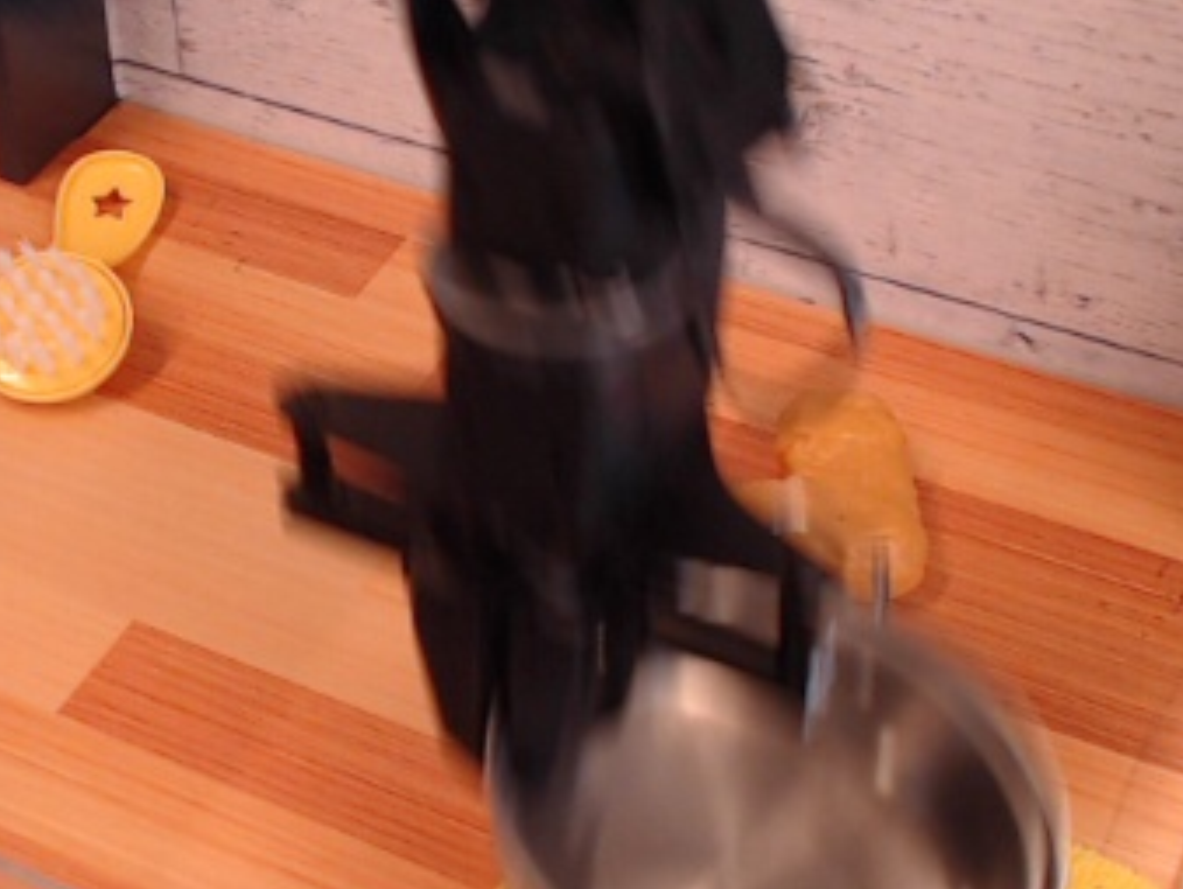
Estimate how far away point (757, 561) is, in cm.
33.3
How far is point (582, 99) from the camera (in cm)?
28.6
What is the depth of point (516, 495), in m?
0.34
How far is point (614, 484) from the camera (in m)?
0.34
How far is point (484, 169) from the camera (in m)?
0.30
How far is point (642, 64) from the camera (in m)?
0.28
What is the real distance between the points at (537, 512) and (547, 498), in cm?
0.4
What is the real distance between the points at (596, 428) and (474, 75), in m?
0.06
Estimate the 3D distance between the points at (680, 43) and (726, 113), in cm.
2.3
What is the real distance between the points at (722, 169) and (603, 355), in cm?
3.2
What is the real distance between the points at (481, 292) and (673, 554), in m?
0.06
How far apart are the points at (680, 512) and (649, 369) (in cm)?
2.5
